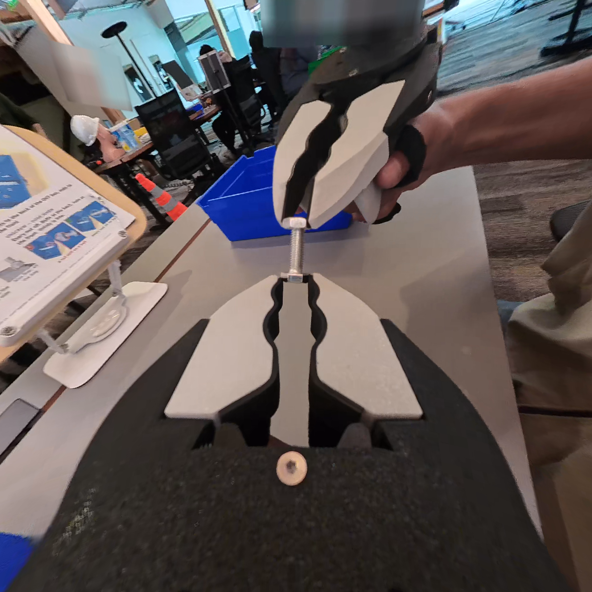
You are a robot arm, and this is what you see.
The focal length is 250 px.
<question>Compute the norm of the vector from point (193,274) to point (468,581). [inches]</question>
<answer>21.0 in</answer>
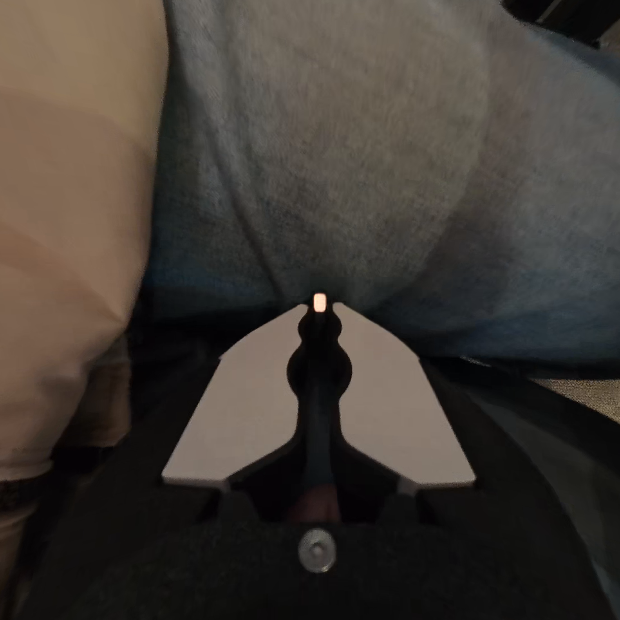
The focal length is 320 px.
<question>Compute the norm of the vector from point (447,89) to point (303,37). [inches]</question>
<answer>2.0 in</answer>
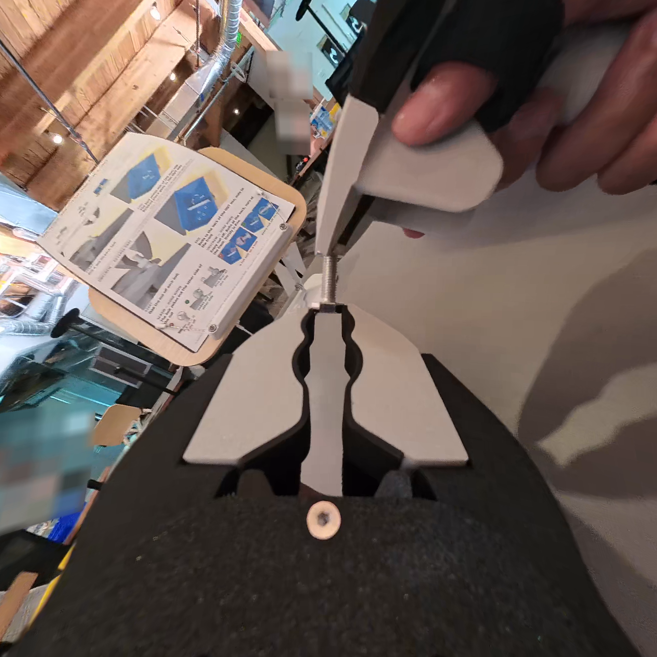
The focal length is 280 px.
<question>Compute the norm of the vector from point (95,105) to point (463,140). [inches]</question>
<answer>236.4 in</answer>
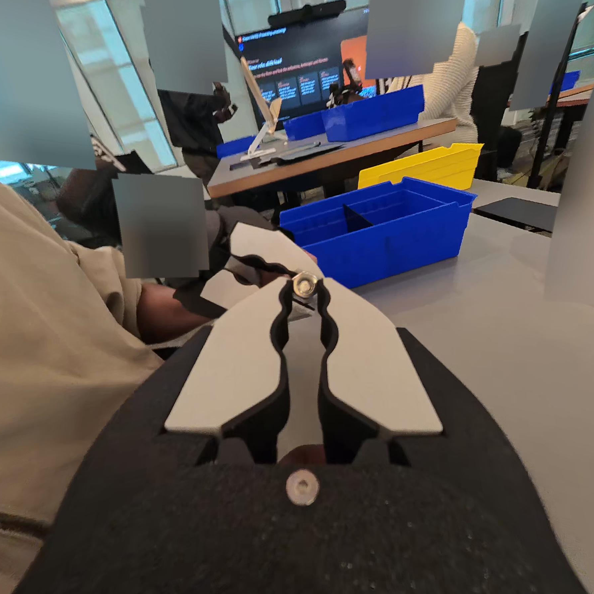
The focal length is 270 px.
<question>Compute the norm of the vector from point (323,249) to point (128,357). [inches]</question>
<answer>11.1 in</answer>
